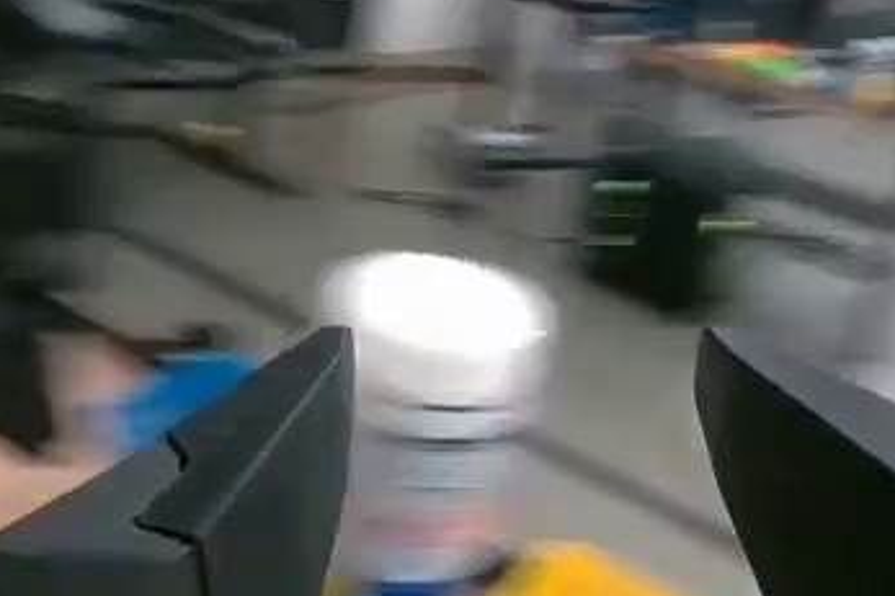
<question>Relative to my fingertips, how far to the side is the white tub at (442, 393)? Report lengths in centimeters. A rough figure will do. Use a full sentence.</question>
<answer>The side-to-side move that centers the gripper on the white tub at (442, 393) is 2 centimeters left.</answer>
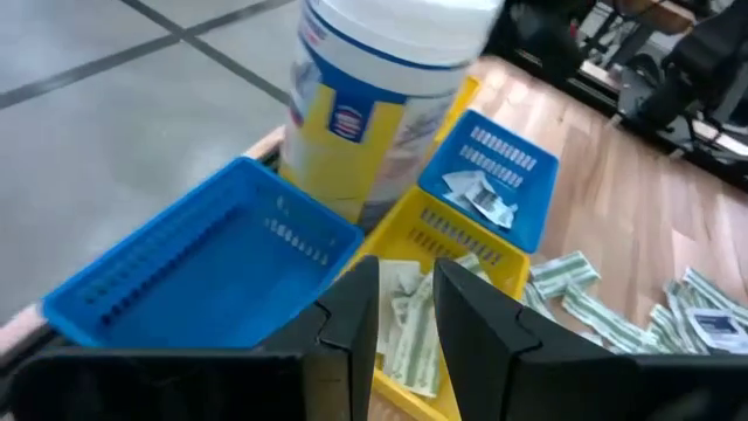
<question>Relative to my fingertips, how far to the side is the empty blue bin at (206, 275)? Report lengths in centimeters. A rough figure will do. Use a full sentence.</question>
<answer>The side-to-side move that centers the gripper on the empty blue bin at (206, 275) is 13 centimeters left.</answer>
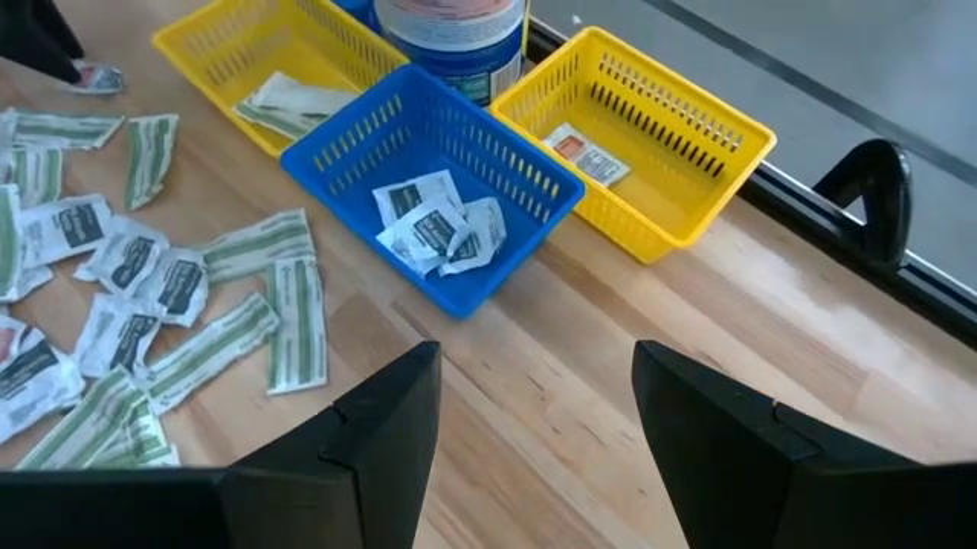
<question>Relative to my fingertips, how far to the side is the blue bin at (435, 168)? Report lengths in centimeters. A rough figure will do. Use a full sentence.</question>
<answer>The side-to-side move that centers the gripper on the blue bin at (435, 168) is 6 centimeters left.</answer>
